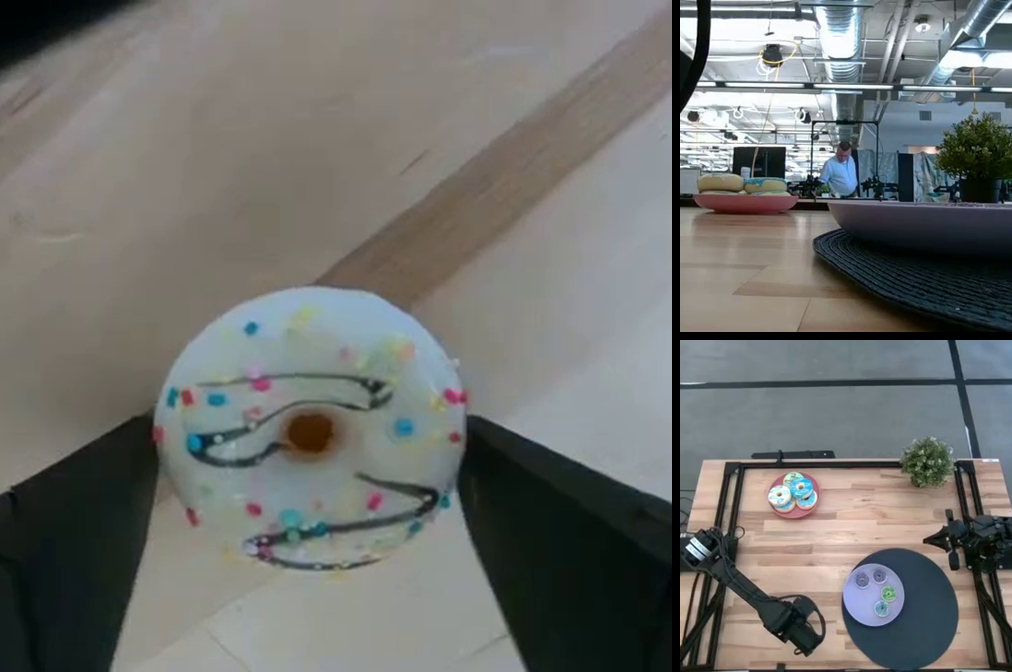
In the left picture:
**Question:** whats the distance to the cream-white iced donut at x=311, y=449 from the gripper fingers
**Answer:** 1.6cm

